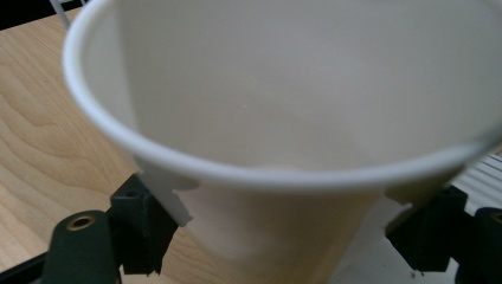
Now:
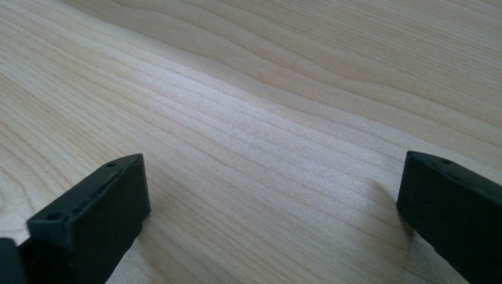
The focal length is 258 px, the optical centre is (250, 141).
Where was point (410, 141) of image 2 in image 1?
out of view
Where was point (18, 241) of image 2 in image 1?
on the gripper
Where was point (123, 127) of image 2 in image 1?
out of view
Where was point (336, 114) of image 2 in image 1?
out of view
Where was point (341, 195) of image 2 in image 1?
out of view
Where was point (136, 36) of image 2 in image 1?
out of view
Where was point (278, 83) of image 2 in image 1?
out of view
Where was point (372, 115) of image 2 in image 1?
out of view
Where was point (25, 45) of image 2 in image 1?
out of view
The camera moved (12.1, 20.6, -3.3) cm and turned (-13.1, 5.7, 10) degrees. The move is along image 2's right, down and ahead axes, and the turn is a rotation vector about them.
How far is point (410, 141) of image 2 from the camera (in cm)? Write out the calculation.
In image 1: out of view, so can't triangulate
Depth ≈ 11.1 cm
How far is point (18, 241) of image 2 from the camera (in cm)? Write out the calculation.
In image 1: it moves with the camera, so can't triangulate
Depth ≈ 8.2 cm
